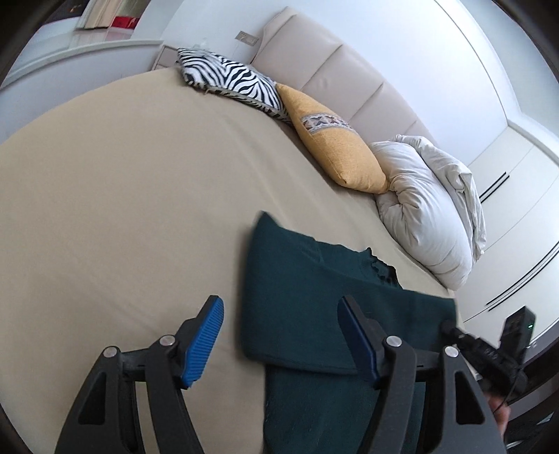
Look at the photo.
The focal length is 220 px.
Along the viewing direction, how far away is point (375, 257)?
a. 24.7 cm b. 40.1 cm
b
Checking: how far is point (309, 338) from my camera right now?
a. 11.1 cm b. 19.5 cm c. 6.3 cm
b
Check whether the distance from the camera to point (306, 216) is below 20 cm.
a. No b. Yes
a
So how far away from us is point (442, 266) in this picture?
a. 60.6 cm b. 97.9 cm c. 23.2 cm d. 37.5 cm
a
